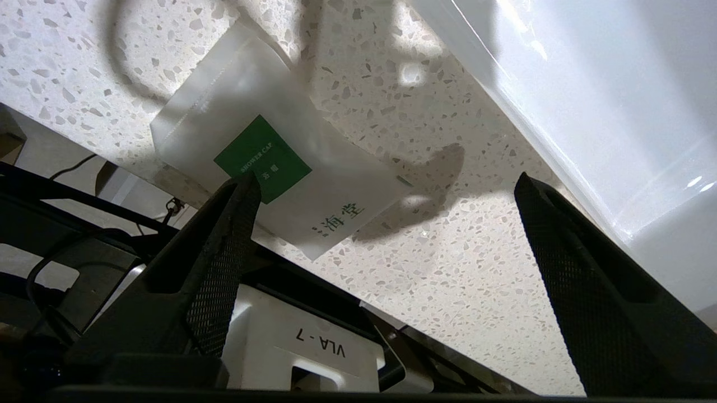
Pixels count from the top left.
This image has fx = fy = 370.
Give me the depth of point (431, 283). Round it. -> Approximately 9 in.
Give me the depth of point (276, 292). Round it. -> Approximately 14 in.
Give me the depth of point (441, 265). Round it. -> Approximately 8 in.
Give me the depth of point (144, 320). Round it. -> Approximately 3 in.
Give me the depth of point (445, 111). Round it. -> Approximately 6 in.
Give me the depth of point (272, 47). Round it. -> Approximately 5 in.
